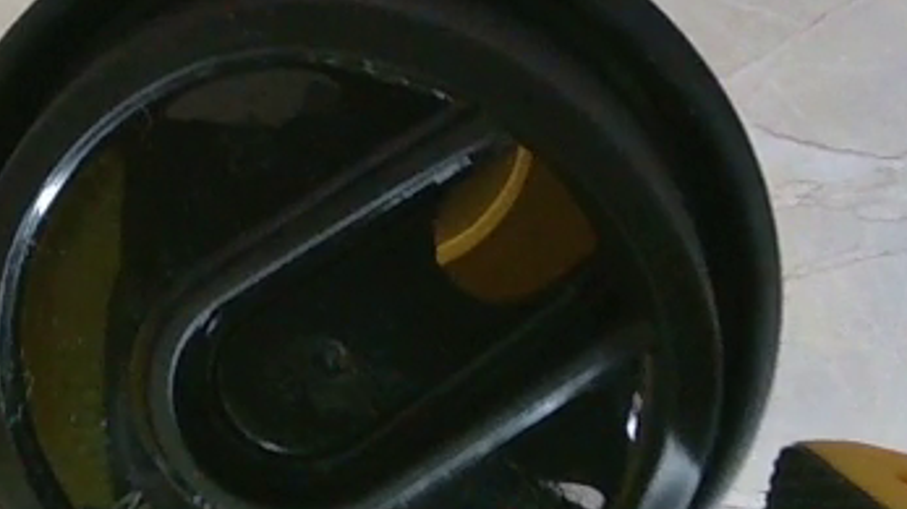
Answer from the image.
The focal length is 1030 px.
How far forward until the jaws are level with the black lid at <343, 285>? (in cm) around 0.9 centimeters
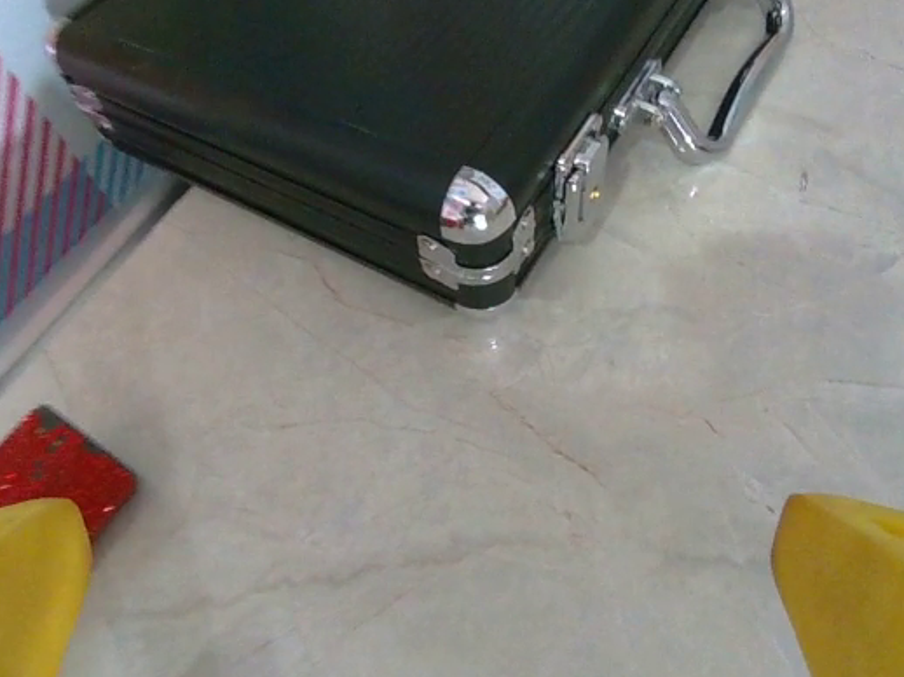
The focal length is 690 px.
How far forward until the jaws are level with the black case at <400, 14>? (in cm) around 17.9 centimeters
